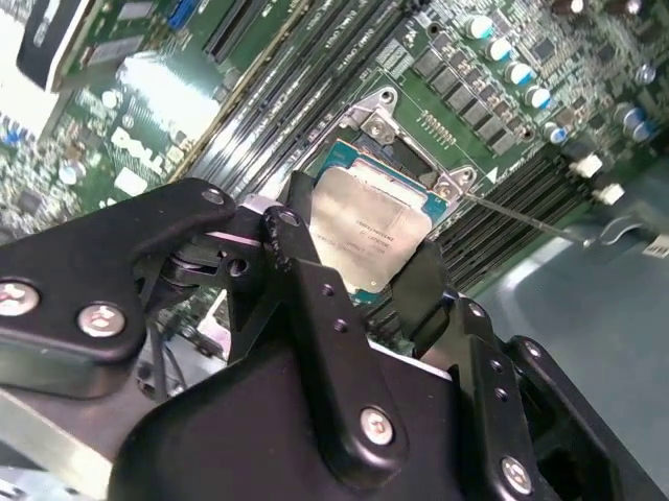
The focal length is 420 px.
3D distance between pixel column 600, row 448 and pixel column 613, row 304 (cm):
11.3
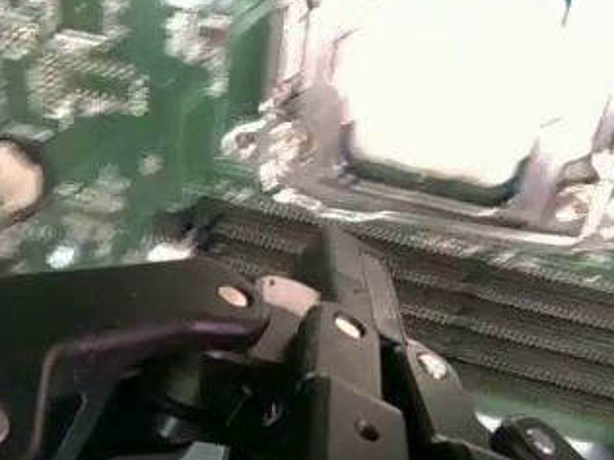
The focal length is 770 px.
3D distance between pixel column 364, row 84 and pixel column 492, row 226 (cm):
4.7
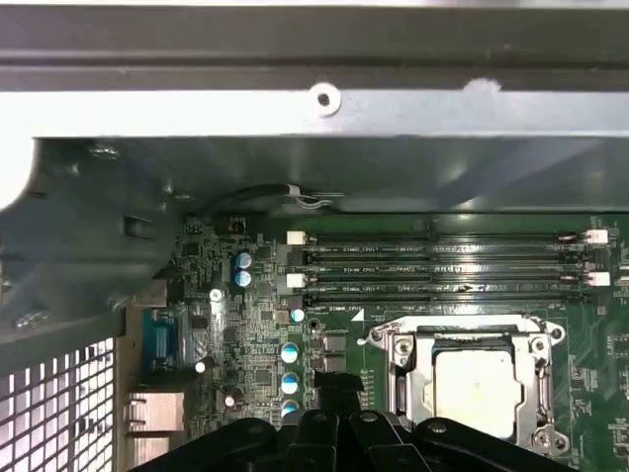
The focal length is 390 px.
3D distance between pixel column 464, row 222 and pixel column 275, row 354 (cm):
12.1
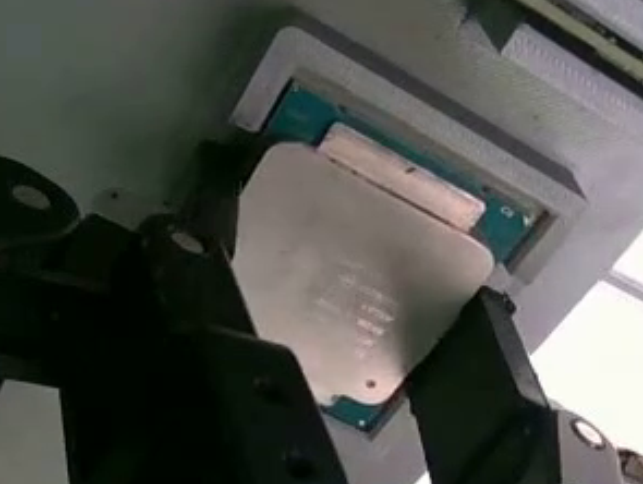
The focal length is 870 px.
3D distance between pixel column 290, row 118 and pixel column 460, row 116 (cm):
2.7
